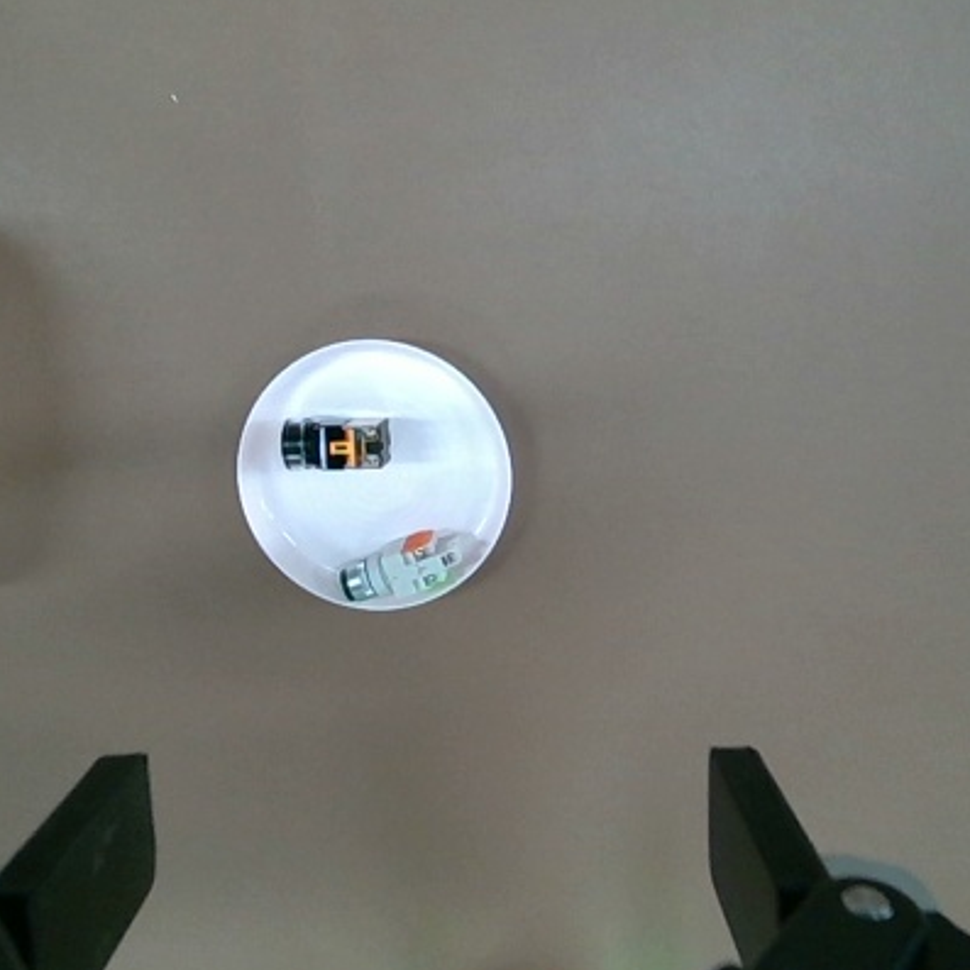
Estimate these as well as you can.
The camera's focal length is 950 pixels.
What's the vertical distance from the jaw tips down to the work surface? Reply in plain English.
I'd estimate 47.4 cm.

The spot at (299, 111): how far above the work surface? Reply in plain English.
Its height is 0.0 cm.

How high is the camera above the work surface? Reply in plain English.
It's 62.5 cm up.

